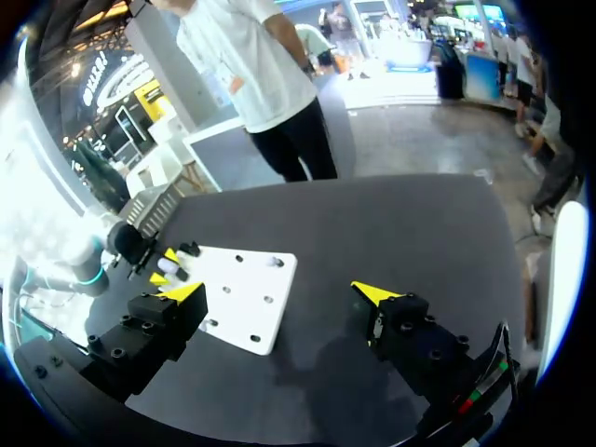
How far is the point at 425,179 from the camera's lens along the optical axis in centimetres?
29.6

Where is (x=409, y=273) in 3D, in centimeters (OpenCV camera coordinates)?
(16.2, 7.4, 21.6)

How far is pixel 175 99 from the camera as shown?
2.218 m

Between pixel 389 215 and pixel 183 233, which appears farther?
pixel 183 233

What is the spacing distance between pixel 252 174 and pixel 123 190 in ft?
7.557

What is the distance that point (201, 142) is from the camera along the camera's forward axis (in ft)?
4.856

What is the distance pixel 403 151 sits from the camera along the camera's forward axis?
142.3cm

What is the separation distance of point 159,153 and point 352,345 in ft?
6.817

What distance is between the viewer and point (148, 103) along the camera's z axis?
12.021 ft

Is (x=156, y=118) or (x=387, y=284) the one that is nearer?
(x=387, y=284)

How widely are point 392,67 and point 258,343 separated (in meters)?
3.314

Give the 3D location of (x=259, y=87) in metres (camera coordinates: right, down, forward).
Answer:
(-0.106, -0.513, 0.650)

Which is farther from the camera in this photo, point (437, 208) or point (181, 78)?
point (181, 78)

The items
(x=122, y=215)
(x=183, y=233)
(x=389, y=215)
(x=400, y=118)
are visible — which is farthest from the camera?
(x=400, y=118)

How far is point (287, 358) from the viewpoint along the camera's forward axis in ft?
0.670

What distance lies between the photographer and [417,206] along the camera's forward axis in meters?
0.272

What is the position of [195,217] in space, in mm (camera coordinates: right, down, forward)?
(-247, 1, 496)

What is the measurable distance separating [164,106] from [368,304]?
5873 mm

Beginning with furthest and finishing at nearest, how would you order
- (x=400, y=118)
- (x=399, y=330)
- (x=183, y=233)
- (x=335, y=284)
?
(x=400, y=118) > (x=183, y=233) > (x=335, y=284) > (x=399, y=330)

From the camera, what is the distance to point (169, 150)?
1.767 m

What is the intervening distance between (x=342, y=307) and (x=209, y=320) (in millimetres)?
209

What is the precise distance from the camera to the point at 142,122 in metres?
3.838

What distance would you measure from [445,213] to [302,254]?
0.247 m
